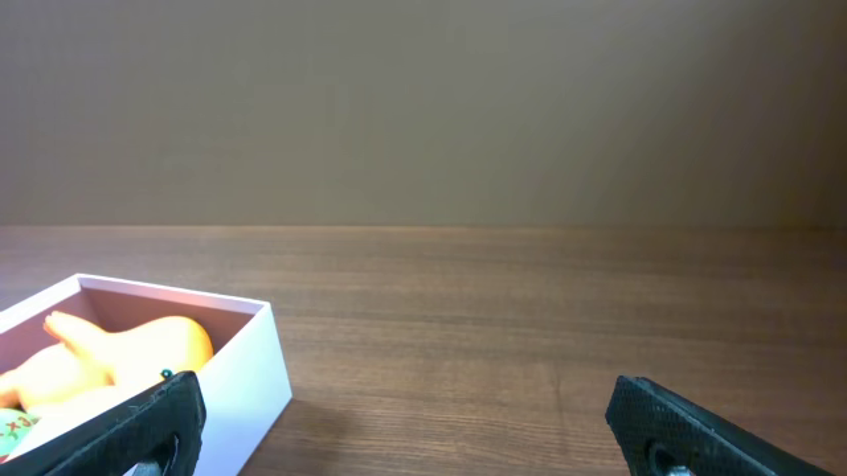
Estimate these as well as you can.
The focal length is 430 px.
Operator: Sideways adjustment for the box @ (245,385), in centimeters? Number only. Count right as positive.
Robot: -11.6
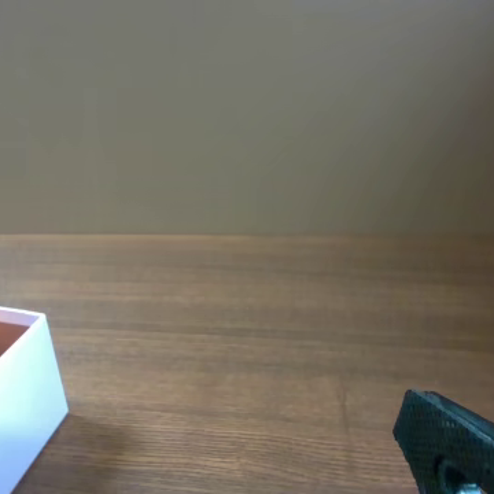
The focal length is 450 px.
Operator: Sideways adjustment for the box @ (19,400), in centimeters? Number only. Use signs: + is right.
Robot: -11.6
